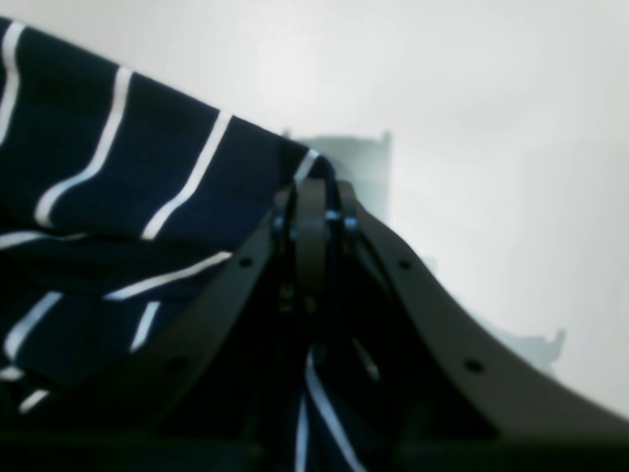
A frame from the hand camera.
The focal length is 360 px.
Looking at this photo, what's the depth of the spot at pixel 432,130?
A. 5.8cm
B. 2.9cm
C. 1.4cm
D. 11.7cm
D
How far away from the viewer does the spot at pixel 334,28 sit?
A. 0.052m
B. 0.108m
B
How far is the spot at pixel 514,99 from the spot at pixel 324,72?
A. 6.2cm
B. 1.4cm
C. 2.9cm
A
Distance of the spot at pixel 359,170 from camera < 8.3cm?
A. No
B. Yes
A
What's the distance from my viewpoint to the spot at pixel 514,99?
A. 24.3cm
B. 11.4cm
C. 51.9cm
B
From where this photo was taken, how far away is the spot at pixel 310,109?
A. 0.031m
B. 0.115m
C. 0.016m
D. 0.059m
B
